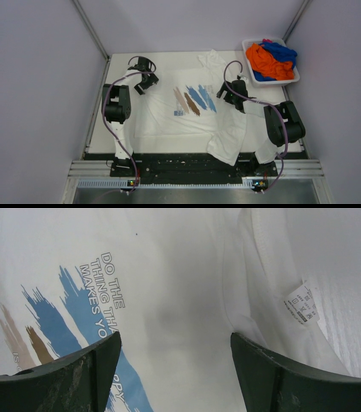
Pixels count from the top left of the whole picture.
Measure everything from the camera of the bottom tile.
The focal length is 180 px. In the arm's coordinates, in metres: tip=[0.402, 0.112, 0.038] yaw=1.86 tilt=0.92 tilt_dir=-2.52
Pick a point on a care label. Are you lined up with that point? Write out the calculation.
Care label: pixel (302, 305)
Going straight down, the gripper lands at: (185, 333)
Error right in the picture ~ 0.091 m
Error up in the picture ~ 0.025 m
Picture right, in the arm's axes = (cos(yaw), sin(yaw)) = (cos(1.86), sin(1.86)) = (-0.285, 0.958)
Picture up, in the arm's axes = (-sin(yaw), cos(yaw)) = (-0.958, -0.285)
Move = error right * picture right + error up * picture up = 0.091 * (-0.285, 0.958) + 0.025 * (-0.958, -0.285) = (-0.050, 0.080) m
Target = tip + move = (0.402, 0.112) + (-0.050, 0.080) = (0.352, 0.192) m
Length of the move = sqrt((-0.050)**2 + 0.080**2) = 0.094 m
Lined up (within 0.02 m)? 0.094 >= 0.02, so no
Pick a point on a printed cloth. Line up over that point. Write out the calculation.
Printed cloth: pixel (85, 314)
Going straight down, the gripper lands at: (185, 333)
Error right in the picture ~ -0.123 m
Error up in the picture ~ 0.015 m
Picture right, in the arm's axes = (cos(yaw), sin(yaw)) = (cos(1.86), sin(1.86)) = (-0.285, 0.958)
Picture up, in the arm's axes = (-sin(yaw), cos(yaw)) = (-0.958, -0.285)
Move = error right * picture right + error up * picture up = -0.123 * (-0.285, 0.958) + 0.015 * (-0.958, -0.285) = (0.021, -0.122) m
Target = tip + move = (0.402, 0.112) + (0.021, -0.122) = (0.423, -0.010) m
Length of the move = sqrt(0.021**2 + (-0.122)**2) = 0.124 m
Lined up already (within 0.02 m)? 0.124 >= 0.02, so no
